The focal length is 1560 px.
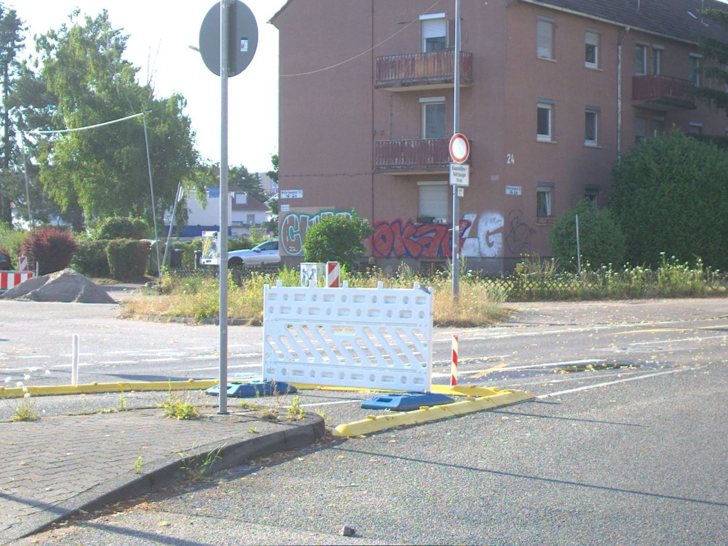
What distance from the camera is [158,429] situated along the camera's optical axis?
11.0 m

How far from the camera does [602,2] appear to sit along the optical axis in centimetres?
5593

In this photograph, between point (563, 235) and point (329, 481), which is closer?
point (329, 481)

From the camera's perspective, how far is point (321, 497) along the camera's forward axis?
909cm

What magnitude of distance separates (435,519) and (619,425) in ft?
16.1

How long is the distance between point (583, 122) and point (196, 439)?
44.6 metres

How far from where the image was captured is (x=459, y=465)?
10.5m

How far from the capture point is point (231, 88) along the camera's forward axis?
11746mm

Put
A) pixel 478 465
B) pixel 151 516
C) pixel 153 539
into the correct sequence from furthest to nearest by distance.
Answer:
pixel 478 465
pixel 151 516
pixel 153 539

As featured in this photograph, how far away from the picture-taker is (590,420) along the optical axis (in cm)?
1328

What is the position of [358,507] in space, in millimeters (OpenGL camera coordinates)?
(-31, -1317, -8822)

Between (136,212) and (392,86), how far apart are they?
26310 mm

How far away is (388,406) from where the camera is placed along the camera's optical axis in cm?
1388

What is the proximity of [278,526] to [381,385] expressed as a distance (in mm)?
6611

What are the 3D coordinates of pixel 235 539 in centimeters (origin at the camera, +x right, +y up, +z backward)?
(-65, -133, -783)

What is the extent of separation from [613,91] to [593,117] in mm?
1863

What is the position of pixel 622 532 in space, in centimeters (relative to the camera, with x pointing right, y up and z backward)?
(134, -133, -808)

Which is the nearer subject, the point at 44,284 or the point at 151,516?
the point at 151,516

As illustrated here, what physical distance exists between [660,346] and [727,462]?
12327mm

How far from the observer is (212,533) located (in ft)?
26.3

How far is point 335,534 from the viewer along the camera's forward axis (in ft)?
26.2

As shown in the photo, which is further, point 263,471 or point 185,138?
point 185,138

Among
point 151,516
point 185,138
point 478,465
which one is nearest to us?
point 151,516
